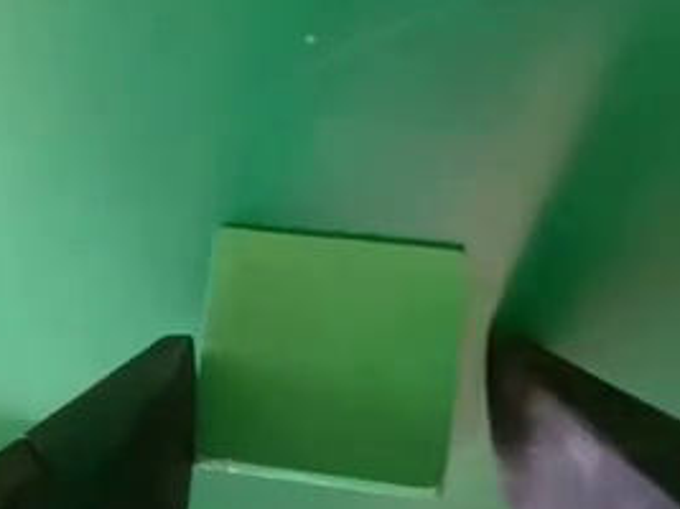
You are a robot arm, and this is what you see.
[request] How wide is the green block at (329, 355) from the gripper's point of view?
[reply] 3.0 cm
